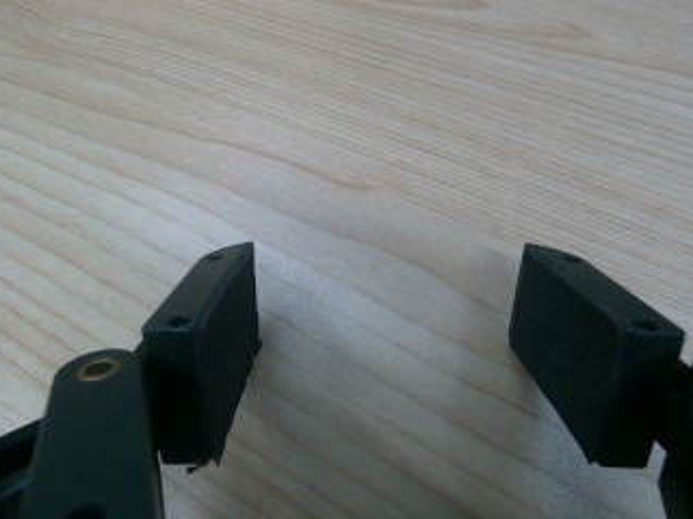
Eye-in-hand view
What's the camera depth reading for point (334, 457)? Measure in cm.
9.8 cm.
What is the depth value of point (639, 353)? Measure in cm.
6.6 cm.
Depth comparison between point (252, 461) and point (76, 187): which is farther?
Point (76, 187).
